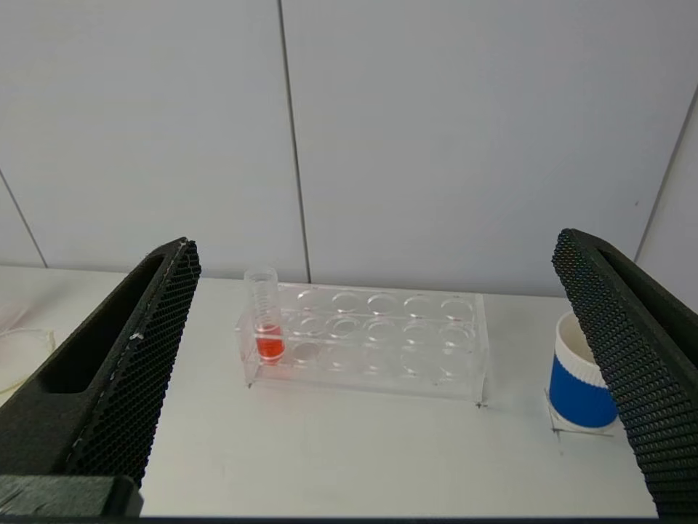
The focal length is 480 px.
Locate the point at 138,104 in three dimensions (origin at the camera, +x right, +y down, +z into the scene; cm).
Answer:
(-23.7, -17.7, 52.8)

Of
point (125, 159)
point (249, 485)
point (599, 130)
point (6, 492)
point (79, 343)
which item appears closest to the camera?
point (6, 492)

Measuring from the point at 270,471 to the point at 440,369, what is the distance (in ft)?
0.62

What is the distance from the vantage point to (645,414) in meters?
0.09

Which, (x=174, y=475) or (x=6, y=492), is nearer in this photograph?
(x=6, y=492)

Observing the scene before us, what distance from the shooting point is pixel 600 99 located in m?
0.47

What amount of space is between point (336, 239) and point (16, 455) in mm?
537

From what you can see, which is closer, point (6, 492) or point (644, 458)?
point (6, 492)

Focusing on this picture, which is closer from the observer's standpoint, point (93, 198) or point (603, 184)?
point (603, 184)

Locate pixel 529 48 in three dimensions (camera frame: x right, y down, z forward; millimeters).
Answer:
(171, -202, 451)

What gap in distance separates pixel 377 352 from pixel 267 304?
12.5 centimetres

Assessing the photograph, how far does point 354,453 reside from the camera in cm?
41.4

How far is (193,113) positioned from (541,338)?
0.46 m

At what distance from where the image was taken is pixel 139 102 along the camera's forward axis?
52.6cm

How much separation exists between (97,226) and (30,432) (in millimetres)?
644

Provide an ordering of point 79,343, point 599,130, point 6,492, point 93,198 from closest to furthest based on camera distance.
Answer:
1. point 6,492
2. point 79,343
3. point 599,130
4. point 93,198

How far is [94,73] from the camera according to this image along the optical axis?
51.3cm

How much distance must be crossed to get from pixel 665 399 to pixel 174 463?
420 millimetres

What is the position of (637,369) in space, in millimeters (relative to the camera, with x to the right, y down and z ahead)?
(55, 21, 91)

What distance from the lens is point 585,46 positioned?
44.6 centimetres

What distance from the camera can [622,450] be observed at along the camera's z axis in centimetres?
40.8

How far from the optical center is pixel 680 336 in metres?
0.09

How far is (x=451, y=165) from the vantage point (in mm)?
526
